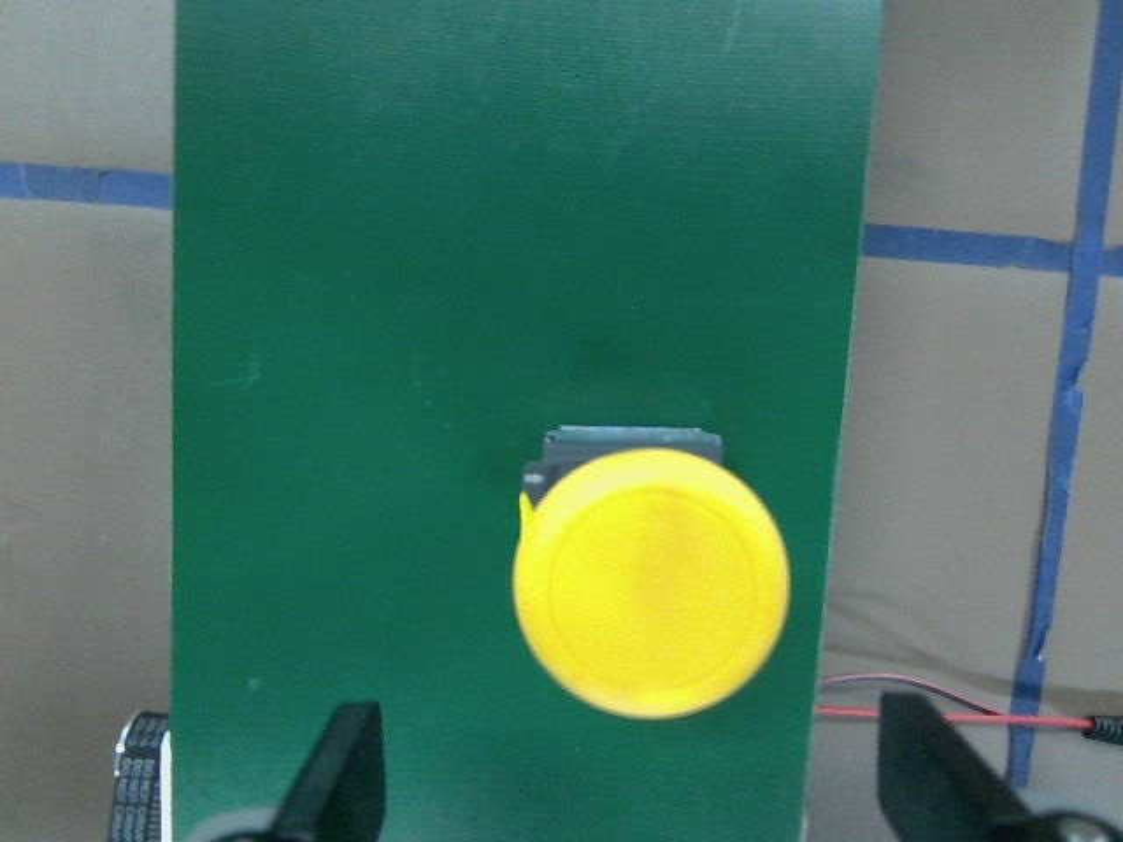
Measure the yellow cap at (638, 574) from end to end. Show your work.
Actual span ≈ 4.9 cm
Endpoints: (513, 574), (790, 574)
Span in pixels = 790 - 513 = 277 px
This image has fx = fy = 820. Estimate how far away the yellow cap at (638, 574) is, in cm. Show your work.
Distance = focal length · actual span / span in pixels = 820 · 4.9 / 277 = 14.5 cm
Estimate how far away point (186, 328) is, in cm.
17.4
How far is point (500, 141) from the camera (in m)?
0.172
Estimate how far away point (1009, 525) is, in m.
0.264
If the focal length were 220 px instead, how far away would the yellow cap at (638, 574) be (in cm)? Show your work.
Distance = focal length · actual span / span in pixels = 220 · 4.9 / 277 = 3.9 cm
